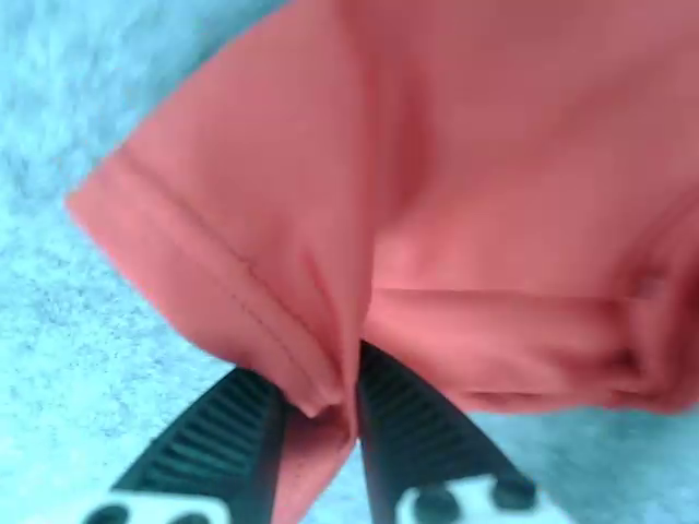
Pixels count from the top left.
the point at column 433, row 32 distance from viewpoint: 13.2 centimeters
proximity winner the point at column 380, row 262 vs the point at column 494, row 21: the point at column 494, row 21
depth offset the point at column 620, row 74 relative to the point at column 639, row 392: -3.9 centimeters
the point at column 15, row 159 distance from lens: 15.3 centimeters
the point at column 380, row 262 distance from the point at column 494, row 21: 7.5 centimeters
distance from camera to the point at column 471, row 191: 15.0 centimeters
